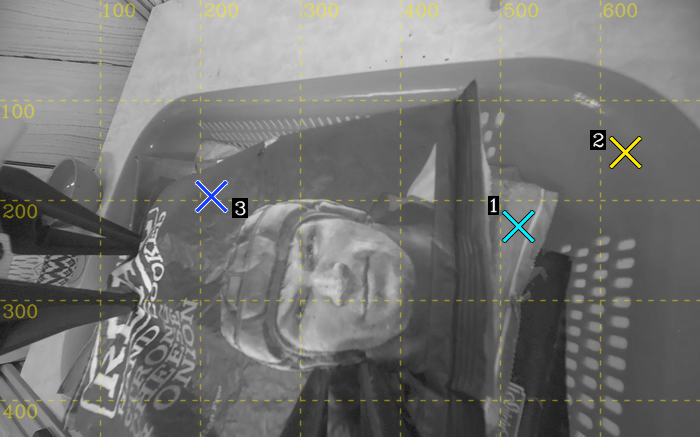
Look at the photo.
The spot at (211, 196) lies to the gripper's left.
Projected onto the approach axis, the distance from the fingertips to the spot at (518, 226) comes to 4.3cm.
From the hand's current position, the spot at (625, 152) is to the right.
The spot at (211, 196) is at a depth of 16.0cm.
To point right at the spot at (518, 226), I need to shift 8.1cm right and 3.9cm up.
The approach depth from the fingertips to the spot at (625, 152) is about 3.6cm.
